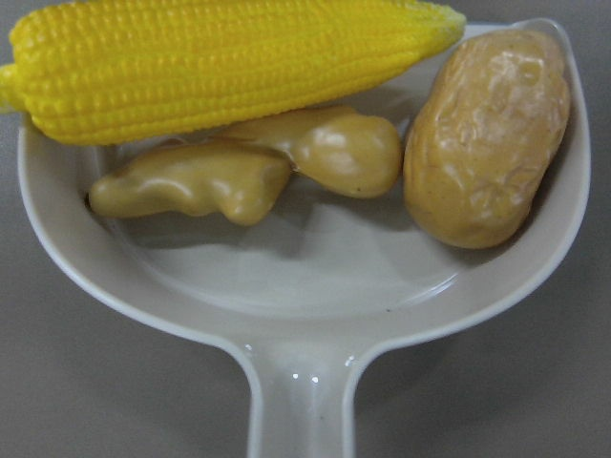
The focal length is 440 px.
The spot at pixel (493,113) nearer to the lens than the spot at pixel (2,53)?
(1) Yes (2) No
(1)

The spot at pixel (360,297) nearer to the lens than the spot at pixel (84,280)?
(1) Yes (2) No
(2)

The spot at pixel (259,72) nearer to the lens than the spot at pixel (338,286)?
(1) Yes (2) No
(1)

